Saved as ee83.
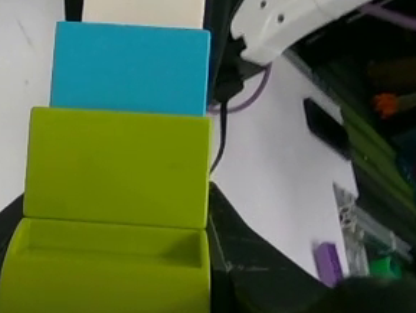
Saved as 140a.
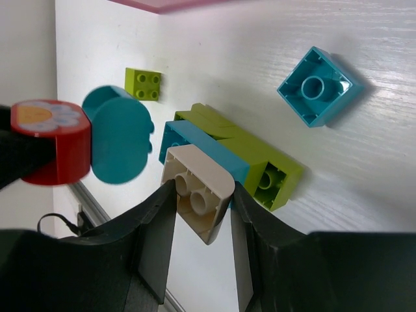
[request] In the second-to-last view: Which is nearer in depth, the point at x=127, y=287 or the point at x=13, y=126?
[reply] Between the point at x=127, y=287 and the point at x=13, y=126, the lens is nearest to the point at x=127, y=287.
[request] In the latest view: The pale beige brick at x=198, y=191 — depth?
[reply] By my estimate, the pale beige brick at x=198, y=191 is 13.0 centimetres from the camera.
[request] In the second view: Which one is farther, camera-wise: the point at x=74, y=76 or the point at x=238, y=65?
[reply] Of the two, the point at x=74, y=76 and the point at x=238, y=65, the farther is the point at x=74, y=76.
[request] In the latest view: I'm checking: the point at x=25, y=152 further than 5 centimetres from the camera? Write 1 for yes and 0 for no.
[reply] 1
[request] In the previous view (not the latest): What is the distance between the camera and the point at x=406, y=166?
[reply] Seen from the camera, the point at x=406, y=166 lies at a depth of 465.0 centimetres.
